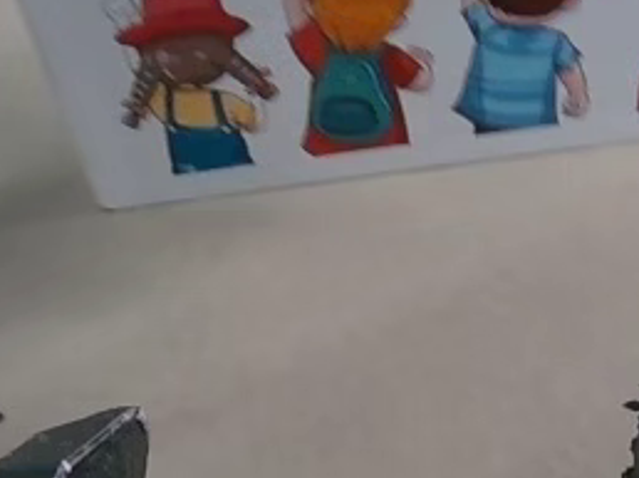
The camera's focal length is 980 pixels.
1. How far would I have to move to get from pixel [127, 310] to pixel [199, 221] in a straight line, in centimeters? Tell me briefly.
The 3D distance between pixel [127, 310] and pixel [199, 221] comes to 3.1 cm.
2. Which one is less deep in the scene, pixel [489, 305] or pixel [293, 214]? Use a full sentence.
The nearer to the camera, of pixel [489, 305] and pixel [293, 214], is pixel [489, 305].
3. Not the pixel distance, the real one: how far is pixel [293, 214] from pixel [560, 18], in centimeters? Use a full sentence.
The real-world distance between pixel [293, 214] and pixel [560, 18] is approximately 7.0 cm.
4. How far back from the lens is pixel [204, 30], in centimeters? Tell me briefly.
The picture puts pixel [204, 30] at a depth of 20.8 cm.
5. Of pixel [199, 221] and pixel [442, 375], is the latter farther from the camera? Write 1 for yes and 0 for no.
0
6. Range to pixel [560, 18], in centimeters? Use a full sentence.
In this image, the depth of pixel [560, 18] is roughly 20.4 cm.
7. What depth would a depth sensor at the camera report for pixel [127, 310], in centimeters? Tell me briefly.
From the lens, pixel [127, 310] is about 21.1 cm away.
